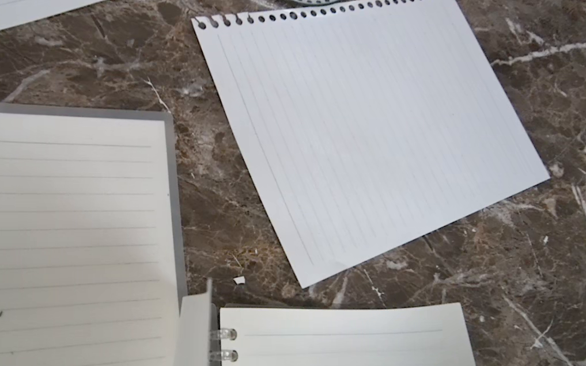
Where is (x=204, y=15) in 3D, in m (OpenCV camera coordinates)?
(-0.061, -0.104, 0.264)

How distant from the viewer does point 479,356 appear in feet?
0.89

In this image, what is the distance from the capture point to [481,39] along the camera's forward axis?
1.313 ft

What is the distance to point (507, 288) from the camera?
0.999 feet

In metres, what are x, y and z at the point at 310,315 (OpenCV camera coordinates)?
(0.008, 0.070, 0.221)

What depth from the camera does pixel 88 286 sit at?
0.17 metres

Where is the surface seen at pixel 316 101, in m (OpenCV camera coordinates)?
(0.012, -0.051, 0.285)

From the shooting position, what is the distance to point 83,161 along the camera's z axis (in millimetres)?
187

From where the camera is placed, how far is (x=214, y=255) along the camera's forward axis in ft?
0.69

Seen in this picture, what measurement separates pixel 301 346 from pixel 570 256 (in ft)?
0.79

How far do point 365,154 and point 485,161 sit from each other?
108 mm

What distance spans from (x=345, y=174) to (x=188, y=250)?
0.12 m

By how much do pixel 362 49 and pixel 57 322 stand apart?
0.908 feet

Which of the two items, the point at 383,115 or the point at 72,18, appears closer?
the point at 72,18

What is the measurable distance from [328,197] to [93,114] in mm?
151

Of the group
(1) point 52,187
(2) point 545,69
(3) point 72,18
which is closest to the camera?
(1) point 52,187

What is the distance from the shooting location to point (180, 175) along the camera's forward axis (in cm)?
21.7

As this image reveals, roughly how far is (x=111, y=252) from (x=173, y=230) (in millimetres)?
35

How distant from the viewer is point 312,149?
0.882 ft

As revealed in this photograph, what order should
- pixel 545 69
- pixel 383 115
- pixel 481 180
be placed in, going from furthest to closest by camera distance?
pixel 545 69, pixel 481 180, pixel 383 115

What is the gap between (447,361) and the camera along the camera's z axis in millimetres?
256

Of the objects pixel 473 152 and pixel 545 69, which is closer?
pixel 473 152
